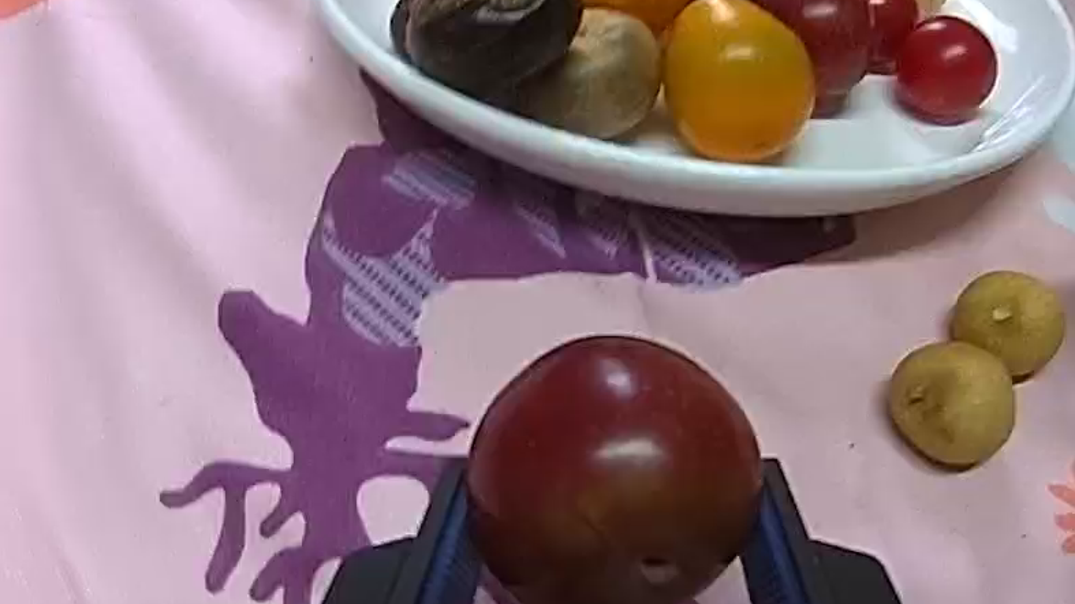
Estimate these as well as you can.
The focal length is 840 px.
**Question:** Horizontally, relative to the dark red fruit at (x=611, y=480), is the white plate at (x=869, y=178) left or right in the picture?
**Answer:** Right.

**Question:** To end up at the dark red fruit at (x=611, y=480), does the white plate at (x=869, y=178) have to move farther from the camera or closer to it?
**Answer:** Closer.

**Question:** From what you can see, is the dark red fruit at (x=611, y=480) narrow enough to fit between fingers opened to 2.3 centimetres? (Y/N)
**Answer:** N.

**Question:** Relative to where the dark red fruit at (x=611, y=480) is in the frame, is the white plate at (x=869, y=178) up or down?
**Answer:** Up.

